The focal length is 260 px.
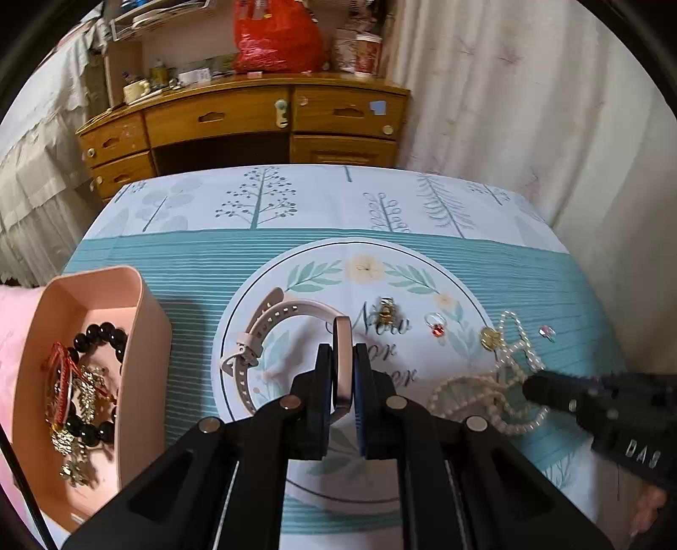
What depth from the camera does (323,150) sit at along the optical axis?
73.7cm

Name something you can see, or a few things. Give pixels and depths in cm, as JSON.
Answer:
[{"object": "pink box", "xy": [140, 296], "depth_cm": 11.6}, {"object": "pink watch", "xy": [296, 334], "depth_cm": 16.5}]

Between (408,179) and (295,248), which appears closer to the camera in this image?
(295,248)

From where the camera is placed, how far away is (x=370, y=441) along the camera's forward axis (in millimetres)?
67

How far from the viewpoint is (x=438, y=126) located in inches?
21.02

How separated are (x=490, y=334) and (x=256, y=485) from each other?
0.613ft

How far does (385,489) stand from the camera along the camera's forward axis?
109mm

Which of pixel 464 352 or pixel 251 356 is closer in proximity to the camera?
pixel 251 356

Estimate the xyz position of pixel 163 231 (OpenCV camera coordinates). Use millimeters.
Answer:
(-175, -56, 216)

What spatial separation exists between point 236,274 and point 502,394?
216 millimetres

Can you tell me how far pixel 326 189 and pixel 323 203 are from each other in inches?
1.08

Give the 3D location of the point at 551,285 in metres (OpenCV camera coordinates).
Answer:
(0.242, -0.002, 0.220)

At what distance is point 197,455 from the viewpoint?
53 millimetres

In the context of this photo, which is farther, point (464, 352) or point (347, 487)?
point (464, 352)

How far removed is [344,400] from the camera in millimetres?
99

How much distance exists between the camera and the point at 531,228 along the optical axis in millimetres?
287

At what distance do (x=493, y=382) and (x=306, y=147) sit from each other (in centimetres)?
79.0

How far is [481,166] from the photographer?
0.454 m
